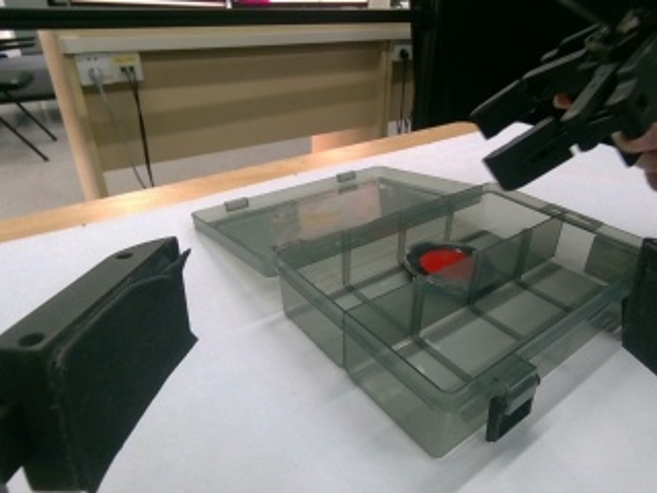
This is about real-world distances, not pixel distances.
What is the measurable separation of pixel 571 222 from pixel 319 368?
202mm

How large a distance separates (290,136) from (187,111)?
385 millimetres

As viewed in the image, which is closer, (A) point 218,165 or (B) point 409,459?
(B) point 409,459

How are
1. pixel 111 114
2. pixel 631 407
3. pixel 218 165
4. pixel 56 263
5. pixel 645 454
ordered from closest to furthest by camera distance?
pixel 645 454 < pixel 631 407 < pixel 56 263 < pixel 111 114 < pixel 218 165

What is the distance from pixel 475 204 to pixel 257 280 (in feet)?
0.586

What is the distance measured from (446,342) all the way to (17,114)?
162.27 inches

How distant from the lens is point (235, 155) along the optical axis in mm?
1676

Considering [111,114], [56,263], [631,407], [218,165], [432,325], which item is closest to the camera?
[631,407]

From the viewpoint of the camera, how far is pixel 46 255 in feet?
1.124

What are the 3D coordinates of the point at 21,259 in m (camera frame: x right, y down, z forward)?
(-0.223, 0.010, 0.338)

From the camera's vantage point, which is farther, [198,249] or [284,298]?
[198,249]

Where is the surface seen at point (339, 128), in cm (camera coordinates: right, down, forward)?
(4.8, -47.5, 179.7)

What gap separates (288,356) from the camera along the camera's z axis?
24.1 cm

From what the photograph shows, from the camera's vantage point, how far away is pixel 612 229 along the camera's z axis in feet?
0.941

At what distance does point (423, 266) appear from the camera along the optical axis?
30.0 centimetres

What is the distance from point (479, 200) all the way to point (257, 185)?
0.223 m

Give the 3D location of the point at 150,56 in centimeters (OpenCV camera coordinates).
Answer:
(-53.6, -57.7, 138.3)

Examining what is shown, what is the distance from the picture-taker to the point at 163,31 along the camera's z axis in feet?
4.470

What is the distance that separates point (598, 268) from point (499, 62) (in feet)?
3.001

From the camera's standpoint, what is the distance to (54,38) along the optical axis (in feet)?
4.198

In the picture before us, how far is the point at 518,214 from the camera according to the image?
32.9 centimetres

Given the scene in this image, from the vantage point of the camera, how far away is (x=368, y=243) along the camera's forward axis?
0.296 m

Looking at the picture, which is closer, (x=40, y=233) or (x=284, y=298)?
(x=284, y=298)
